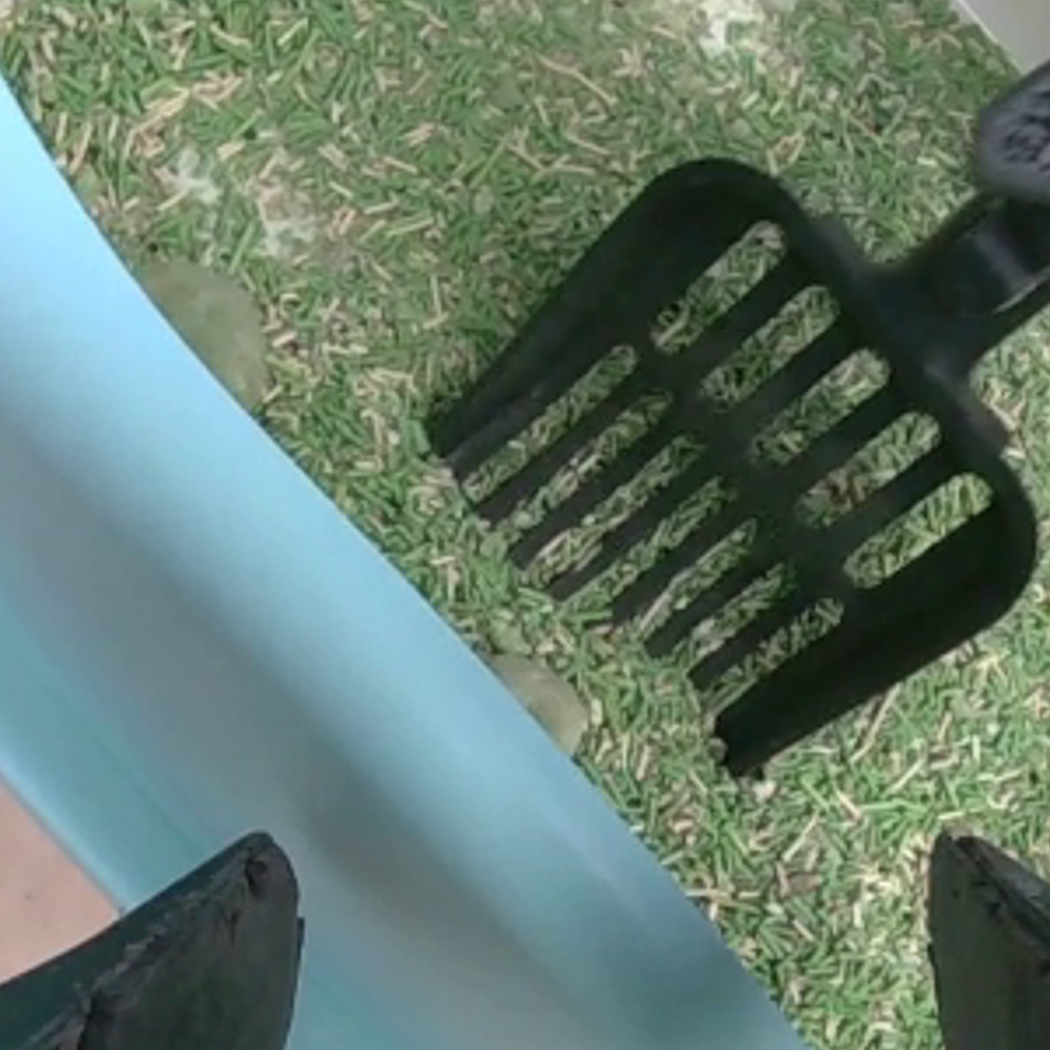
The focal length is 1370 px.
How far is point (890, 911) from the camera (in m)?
0.308
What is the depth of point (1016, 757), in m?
0.328
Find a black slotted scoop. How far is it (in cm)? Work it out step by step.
Position in the image: (733, 414)
Edge pixels: (628, 207), (1023, 589)
Apparent size = √((1023 - 628)² + (589 - 207)²) = 549 px
True size ≈ 10.1 cm
Distance = focal length × true size / apparent size = 1370 × 10.1 / 549 = 25.2 cm
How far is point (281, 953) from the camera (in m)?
0.141
